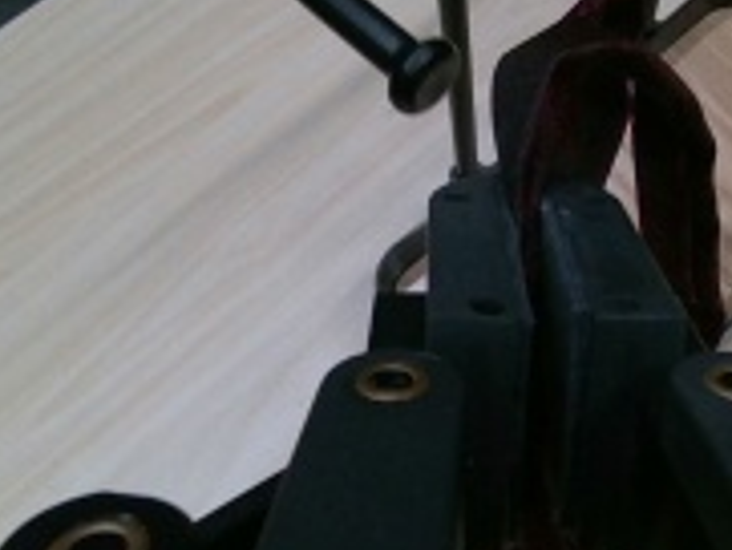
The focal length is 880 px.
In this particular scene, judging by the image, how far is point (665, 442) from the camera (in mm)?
75

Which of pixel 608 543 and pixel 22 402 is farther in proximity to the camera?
pixel 22 402

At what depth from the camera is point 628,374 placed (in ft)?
0.268

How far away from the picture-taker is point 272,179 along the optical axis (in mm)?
360

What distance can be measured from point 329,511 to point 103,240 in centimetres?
31.7

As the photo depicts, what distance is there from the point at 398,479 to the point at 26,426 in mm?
298

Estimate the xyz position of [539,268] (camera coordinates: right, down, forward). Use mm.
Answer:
(20, -1, 101)

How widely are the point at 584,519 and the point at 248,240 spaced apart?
27.5 centimetres

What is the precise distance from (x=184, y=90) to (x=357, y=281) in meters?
0.124

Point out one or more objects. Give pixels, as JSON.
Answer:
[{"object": "dark red strap", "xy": [632, 107]}]

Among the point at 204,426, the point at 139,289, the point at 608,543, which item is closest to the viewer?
the point at 608,543

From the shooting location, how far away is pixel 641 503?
8.5cm

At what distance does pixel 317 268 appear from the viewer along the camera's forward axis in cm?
33.9

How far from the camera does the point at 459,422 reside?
7.2 centimetres

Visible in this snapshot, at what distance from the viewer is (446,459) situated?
0.222 ft

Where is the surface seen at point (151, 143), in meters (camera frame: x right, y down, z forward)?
(-0.089, -0.055, 0.379)

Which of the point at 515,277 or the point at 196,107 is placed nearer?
the point at 515,277

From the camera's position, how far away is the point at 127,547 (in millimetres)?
66
